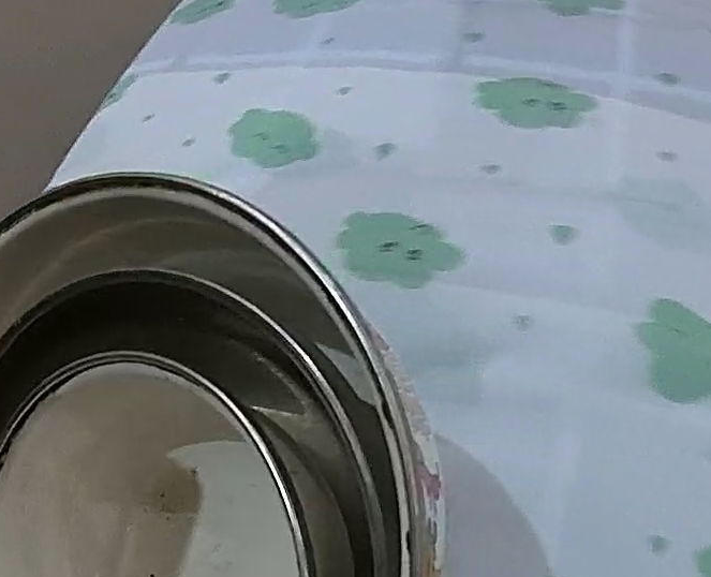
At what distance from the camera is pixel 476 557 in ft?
0.805

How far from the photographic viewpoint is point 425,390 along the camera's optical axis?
29.0 cm

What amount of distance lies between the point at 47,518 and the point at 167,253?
7.8 cm

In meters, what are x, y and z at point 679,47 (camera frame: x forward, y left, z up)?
(0.381, -0.206, 0.173)

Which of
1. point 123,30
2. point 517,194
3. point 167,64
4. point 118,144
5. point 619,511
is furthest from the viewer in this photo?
point 123,30

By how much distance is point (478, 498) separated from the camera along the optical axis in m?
0.258

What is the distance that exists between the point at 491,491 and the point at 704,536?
9.3cm

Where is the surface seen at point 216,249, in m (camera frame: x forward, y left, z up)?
(0.142, 0.030, 0.009)

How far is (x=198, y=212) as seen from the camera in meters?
0.139

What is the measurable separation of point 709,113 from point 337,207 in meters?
0.227

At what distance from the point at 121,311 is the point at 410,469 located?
80 millimetres

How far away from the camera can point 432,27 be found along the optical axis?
1.428 ft

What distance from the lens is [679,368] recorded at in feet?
0.876

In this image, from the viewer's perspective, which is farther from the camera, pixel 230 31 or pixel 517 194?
pixel 230 31

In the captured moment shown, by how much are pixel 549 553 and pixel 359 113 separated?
27.8 centimetres

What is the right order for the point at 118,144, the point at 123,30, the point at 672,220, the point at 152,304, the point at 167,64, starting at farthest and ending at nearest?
the point at 123,30 → the point at 167,64 → the point at 118,144 → the point at 672,220 → the point at 152,304

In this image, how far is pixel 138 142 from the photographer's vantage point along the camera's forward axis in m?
0.445

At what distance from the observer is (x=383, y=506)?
11.3 cm

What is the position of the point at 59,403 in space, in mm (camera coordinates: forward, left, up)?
(151, 74, -25)

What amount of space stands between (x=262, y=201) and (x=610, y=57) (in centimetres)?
23.6

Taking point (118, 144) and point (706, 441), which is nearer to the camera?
point (706, 441)

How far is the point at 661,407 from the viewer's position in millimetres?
260
